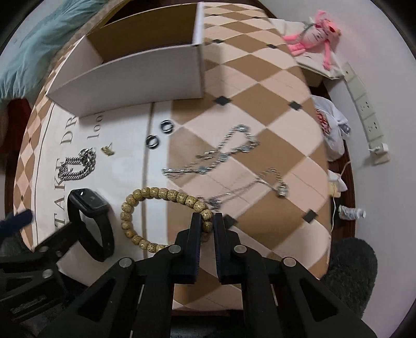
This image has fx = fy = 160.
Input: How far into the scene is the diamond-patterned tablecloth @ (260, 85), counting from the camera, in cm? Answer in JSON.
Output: {"estimate_cm": 15.6}
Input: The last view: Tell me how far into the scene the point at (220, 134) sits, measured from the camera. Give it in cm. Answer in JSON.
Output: {"estimate_cm": 14.9}
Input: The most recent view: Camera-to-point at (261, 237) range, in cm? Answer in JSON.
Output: {"estimate_cm": 13.2}
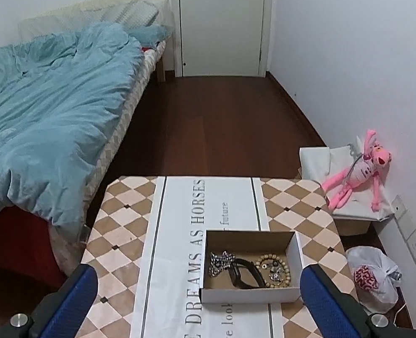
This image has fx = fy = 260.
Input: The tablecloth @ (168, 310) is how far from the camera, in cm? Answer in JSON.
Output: {"estimate_cm": 40.5}
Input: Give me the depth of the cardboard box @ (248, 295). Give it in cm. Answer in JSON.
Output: {"estimate_cm": 38.9}
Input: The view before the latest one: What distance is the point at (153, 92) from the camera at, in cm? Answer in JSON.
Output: {"estimate_cm": 14.2}
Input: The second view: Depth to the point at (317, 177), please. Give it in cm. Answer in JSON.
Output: {"estimate_cm": 107.4}
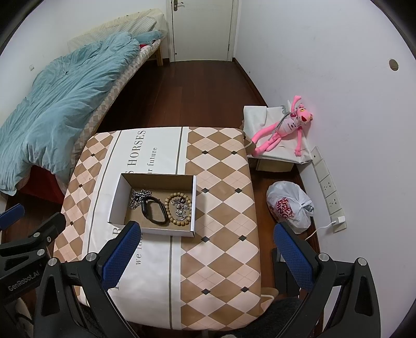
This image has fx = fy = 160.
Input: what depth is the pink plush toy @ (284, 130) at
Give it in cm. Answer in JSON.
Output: {"estimate_cm": 80.0}
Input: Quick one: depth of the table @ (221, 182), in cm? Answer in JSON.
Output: {"estimate_cm": 41.2}
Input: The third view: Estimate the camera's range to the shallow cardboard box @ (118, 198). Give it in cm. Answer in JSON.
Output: {"estimate_cm": 32.3}
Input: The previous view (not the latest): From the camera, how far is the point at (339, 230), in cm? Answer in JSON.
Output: {"estimate_cm": 95.4}
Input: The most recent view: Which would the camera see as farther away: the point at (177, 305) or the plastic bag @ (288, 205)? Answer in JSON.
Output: {"estimate": "plastic bag @ (288, 205)"}
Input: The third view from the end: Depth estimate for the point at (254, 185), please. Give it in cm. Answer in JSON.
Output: {"estimate_cm": 14.0}
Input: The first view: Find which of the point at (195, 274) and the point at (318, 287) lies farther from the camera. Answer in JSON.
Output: {"estimate": "point at (195, 274)"}
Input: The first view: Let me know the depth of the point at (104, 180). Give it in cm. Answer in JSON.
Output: {"estimate_cm": 14.6}
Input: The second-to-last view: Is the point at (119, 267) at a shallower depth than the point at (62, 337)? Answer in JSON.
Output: {"estimate": false}
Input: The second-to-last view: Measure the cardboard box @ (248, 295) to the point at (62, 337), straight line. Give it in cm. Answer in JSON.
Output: {"estimate_cm": 37.7}
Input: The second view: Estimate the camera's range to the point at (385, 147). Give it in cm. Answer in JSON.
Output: {"estimate_cm": 91.7}
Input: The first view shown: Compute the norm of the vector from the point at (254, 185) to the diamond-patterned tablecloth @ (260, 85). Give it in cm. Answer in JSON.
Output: {"estimate_cm": 11.5}
